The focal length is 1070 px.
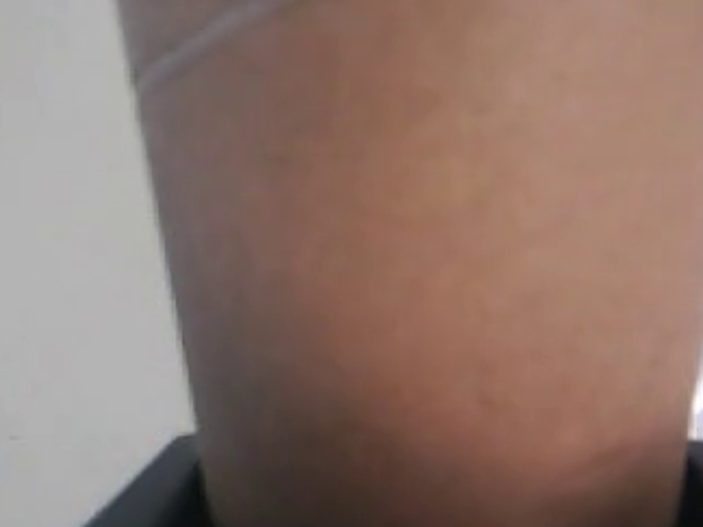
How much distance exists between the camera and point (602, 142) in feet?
0.241

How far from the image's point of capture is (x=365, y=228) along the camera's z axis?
7.6 cm

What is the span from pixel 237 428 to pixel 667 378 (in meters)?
0.037

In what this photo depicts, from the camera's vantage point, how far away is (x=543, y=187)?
0.074m

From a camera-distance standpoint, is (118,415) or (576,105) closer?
(576,105)

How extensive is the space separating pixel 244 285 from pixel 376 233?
0.013 metres

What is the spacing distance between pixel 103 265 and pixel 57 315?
0.107 feet

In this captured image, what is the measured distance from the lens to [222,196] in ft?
0.262

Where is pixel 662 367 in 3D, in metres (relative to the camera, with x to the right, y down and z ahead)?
(0.026, 0.009, 0.088)

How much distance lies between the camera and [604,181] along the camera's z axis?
2.95 inches

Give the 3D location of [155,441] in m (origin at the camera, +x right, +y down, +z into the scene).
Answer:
(-0.082, 0.075, 0.467)

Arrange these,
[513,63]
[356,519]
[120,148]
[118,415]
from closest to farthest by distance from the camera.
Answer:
[513,63] → [356,519] → [118,415] → [120,148]

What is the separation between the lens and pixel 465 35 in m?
0.068

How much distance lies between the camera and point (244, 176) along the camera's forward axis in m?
0.078

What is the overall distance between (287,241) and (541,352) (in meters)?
0.021

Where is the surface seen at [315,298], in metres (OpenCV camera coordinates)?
(-0.003, 0.003, 0.080)

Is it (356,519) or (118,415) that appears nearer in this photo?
(356,519)

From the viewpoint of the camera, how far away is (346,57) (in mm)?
70

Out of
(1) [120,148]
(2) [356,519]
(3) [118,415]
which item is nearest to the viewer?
(2) [356,519]

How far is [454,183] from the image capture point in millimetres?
73

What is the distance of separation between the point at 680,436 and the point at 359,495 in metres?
0.031

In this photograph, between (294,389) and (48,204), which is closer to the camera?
(294,389)
